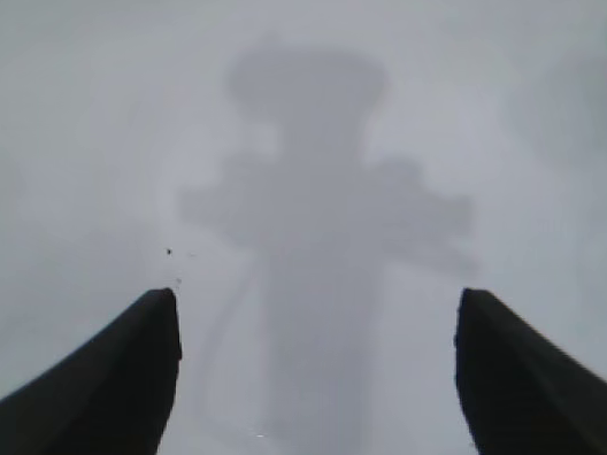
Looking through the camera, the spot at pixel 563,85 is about 12 inches away.
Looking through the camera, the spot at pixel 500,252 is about 13 inches away.
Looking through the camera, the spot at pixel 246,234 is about 14 inches away.
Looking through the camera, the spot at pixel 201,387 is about 16 inches away.
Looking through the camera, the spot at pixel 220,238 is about 15 inches away.
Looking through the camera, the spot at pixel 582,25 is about 12 inches away.
